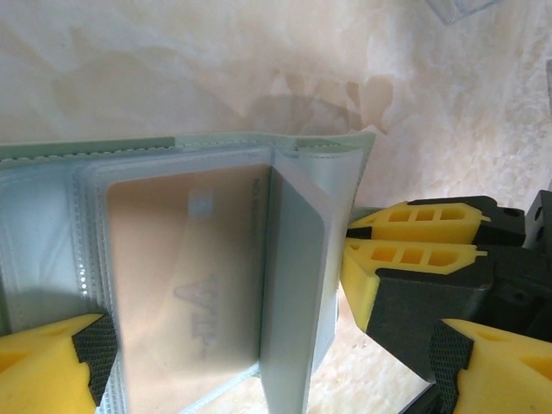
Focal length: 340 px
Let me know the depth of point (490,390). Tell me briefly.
The camera depth at point (490,390) is 2.7 inches.
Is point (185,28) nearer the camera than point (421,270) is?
Yep.
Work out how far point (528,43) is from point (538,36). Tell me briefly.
The straight-line distance between point (528,43) and point (538,36) is 1.1 inches.
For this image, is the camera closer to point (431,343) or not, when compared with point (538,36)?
Yep.
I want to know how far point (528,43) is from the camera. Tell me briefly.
In camera coordinates, point (528,43) has a depth of 11.4 inches.
